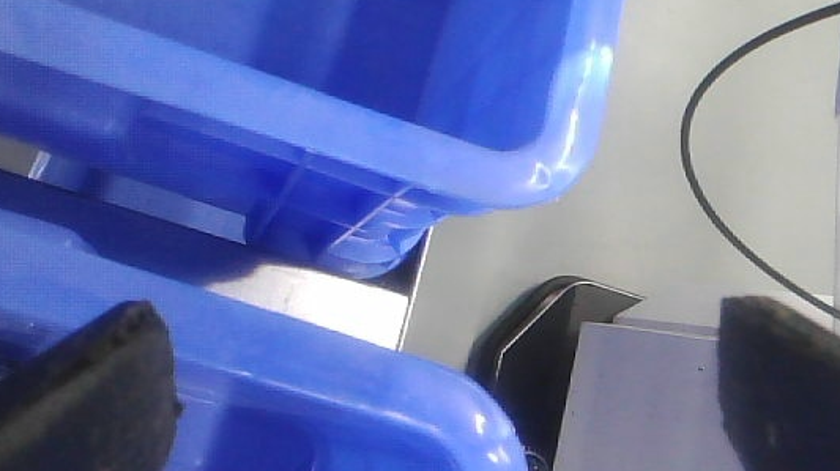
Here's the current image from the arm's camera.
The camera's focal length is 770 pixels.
Input: Forward distance along the approach axis, fingertips to the blue crate at x=339, y=37?
Output: About 271 mm.
Input: how much to nudge the hand left or right for the blue crate at x=339, y=37
Output: Left by 45 mm.
Input: Give the up/down error between the gripper's forward axis and the blue crate at x=339, y=37, measured in the wrist camera view.
Output: Up by 6 mm.
